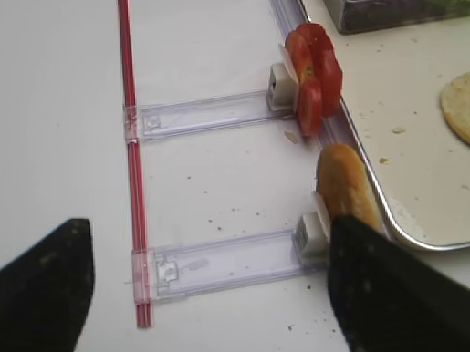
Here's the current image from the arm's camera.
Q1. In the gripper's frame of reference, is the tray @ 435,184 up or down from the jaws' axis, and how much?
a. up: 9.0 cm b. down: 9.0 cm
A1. b

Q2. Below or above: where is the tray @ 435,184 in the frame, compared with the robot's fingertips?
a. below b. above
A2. b

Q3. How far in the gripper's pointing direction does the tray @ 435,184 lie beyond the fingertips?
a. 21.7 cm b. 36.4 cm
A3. a

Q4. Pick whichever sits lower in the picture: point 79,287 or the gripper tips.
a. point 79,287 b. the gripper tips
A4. a

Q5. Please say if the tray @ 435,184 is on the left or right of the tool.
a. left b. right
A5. b

